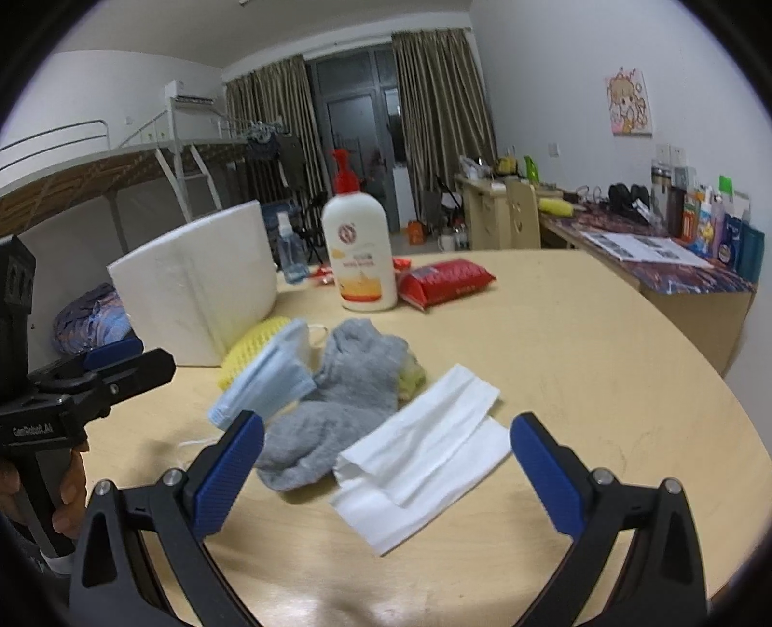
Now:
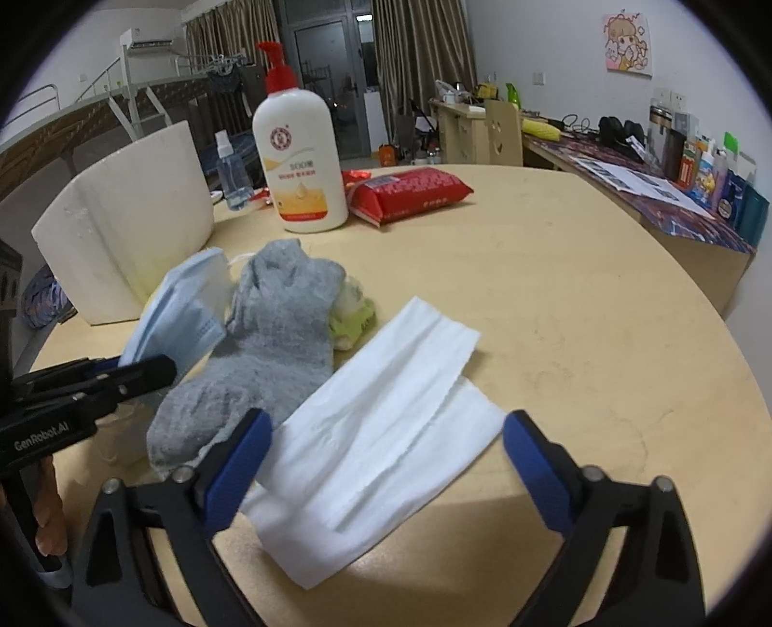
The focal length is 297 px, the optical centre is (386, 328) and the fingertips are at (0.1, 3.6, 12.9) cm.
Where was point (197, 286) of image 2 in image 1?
[295, 348]
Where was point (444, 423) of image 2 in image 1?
[475, 441]
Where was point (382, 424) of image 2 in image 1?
[436, 438]
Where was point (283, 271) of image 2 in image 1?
[361, 342]
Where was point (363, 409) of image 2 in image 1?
[425, 427]
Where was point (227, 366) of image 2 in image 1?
[319, 405]
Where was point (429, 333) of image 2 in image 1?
[466, 386]
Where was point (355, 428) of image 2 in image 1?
[419, 438]
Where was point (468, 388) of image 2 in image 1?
[491, 421]
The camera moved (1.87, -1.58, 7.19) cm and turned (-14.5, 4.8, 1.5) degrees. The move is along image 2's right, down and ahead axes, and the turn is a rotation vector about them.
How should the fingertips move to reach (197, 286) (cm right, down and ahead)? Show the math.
In image 1: (295, 348)
Lens distortion: too large to triangulate
Depth by eye: about 14.3 cm
Right of the camera: about -10.8 cm
Down from the camera: about -2.4 cm
Offset = (right, down, depth) - fingertips = (-10.8, -2.4, 14.3) - (0.1, 3.6, 12.9) = (-10.9, -6.0, 1.4) cm
Between the fingers? no
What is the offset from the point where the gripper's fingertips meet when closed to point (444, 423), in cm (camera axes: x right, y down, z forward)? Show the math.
In image 1: (475, 441)
Lens distortion: too large to triangulate
Depth by eye: about 12.4 cm
Right of the camera: about 2.5 cm
Down from the camera: about 4.2 cm
Offset = (right, down, depth) - fingertips = (2.5, 4.2, 12.4) - (0.1, 3.6, 12.9) = (2.4, 0.6, -0.5) cm
Between the fingers? maybe
